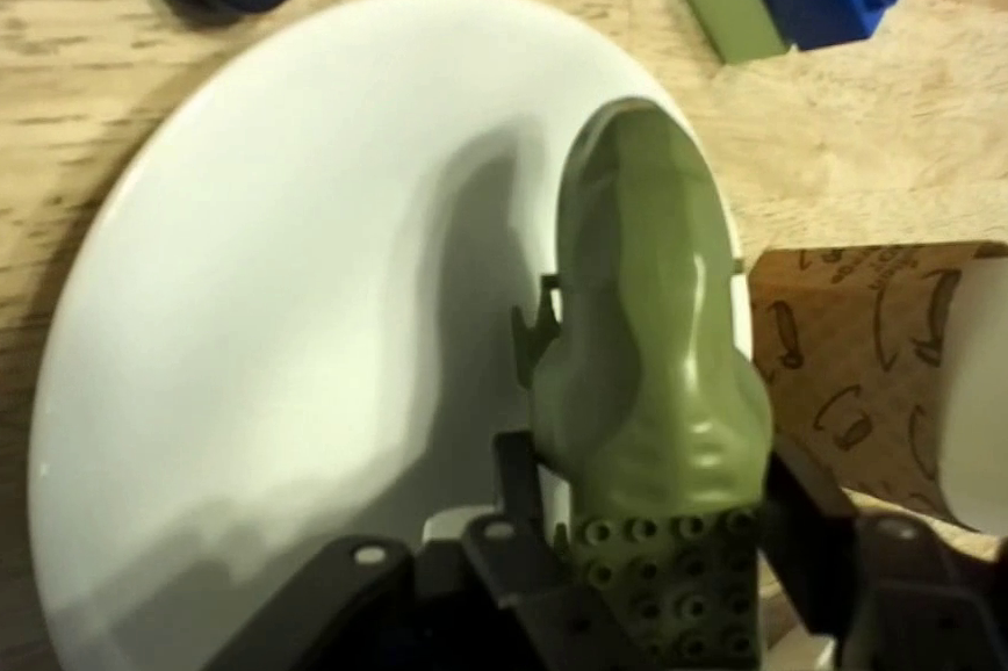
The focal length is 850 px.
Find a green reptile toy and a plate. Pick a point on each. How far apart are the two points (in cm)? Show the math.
Green reptile toy: at (652, 413), depth ≈ 13.9 cm
Plate: at (280, 396), depth ≈ 15.7 cm
Gap in the image plane ≈ 6.5 cm
Depth gap = 15.7 − 13.9 = 1.8 cm
Total distance = √(gap in the image plane² + depth gap²) = √(6.5² + 1.8²) = 6.7 cm
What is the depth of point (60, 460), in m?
0.127
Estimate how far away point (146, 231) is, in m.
0.127
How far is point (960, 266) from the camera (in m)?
0.211
